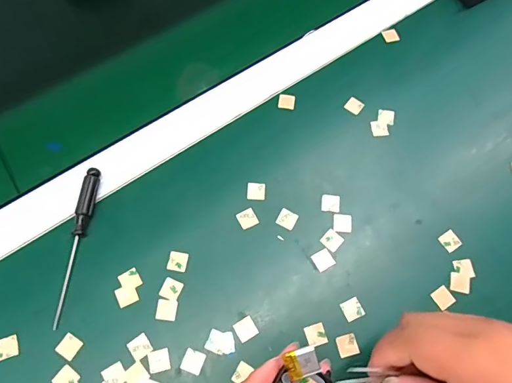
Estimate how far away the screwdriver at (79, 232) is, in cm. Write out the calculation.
Edges: (95, 167), (54, 330)
Actual span across the line of sight ≈ 13.9 cm
Span in pixels = √((95 − 54)² + (330 − 167)²) = 168 px
Focal length ≈ 400 px
Distance = focal length × actual span ÷ span in pixels = 400 × 13.9 ÷ 168 = 33.1 cm
